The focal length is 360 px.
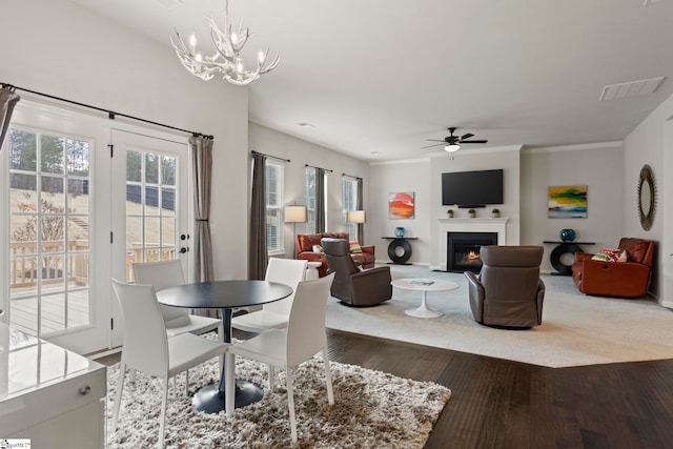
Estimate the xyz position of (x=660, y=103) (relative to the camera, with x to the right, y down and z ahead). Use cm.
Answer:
(475, -177, 526)

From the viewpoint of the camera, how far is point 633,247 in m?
5.91

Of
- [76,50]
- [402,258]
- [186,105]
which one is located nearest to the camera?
[76,50]

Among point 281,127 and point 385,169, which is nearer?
point 281,127

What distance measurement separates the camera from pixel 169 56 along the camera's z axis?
3.74 m

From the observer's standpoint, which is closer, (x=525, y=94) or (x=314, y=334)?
(x=314, y=334)

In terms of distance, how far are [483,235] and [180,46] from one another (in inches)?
290

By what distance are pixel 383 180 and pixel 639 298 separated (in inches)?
252

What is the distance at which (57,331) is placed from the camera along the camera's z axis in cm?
293

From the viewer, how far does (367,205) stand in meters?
10.6

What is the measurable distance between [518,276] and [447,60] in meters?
2.50

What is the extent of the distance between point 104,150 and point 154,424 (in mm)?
2382

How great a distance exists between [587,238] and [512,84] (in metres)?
5.33

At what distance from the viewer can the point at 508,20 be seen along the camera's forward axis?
3.15 meters

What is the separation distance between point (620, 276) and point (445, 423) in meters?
5.11

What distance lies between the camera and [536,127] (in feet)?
22.0

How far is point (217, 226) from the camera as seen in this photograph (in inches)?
170

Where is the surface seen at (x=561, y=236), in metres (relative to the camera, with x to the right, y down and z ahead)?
(5.14, 0.26, 8.23)

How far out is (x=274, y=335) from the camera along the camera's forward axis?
2432 millimetres

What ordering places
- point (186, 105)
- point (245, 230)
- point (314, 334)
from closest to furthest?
point (314, 334) → point (186, 105) → point (245, 230)

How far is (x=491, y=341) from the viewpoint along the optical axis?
12.2ft

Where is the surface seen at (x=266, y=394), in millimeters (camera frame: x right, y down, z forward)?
(-491, 1197, 2525)
